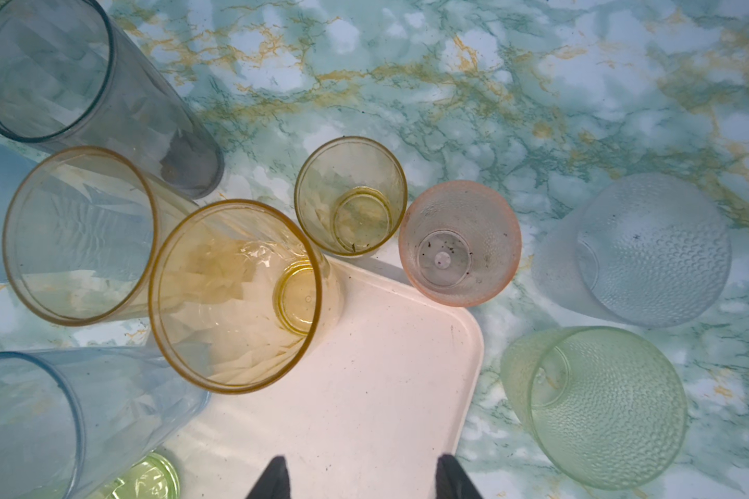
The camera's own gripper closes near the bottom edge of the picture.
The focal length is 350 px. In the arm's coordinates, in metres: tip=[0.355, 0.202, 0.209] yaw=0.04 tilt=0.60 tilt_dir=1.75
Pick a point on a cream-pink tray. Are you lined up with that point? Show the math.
Cream-pink tray: pixel (347, 404)
Going straight down, the gripper lands at: (378, 371)
Offset right in the picture ≈ -0.026 m
Offset up in the picture ≈ -0.026 m
Picture right, in the arm's axes = (cos(yaw), sin(yaw)) = (cos(0.04), sin(0.04)) = (0.999, 0.040)
Picture up, in the arm's axes = (-sin(yaw), cos(yaw)) = (-0.040, 0.999)
Move = offset right · picture right + offset up · picture up = -0.026 · (0.999, 0.040) + (-0.026) · (-0.040, 0.999) = (-0.025, -0.027) m
Goal = tip + move = (0.355, 0.202) + (-0.025, -0.027) = (0.330, 0.175) m
Distance to move = √((-0.025)² + (-0.027)²) = 0.037 m
Lined up (within 0.02 m)? 0.037 ≥ 0.02, so no
